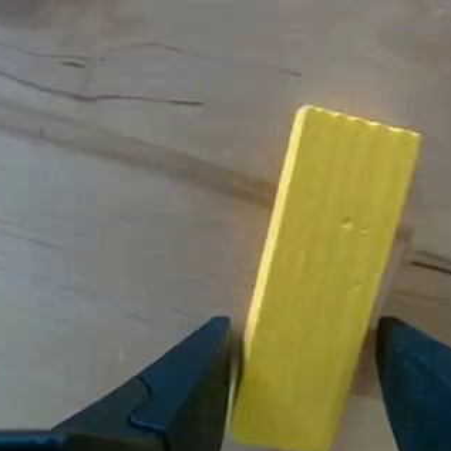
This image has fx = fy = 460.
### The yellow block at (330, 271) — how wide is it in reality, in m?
Approximately 0.026 meters

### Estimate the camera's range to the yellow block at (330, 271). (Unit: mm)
Approximately 95 millimeters

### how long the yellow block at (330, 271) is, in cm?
Approximately 7.3 centimeters

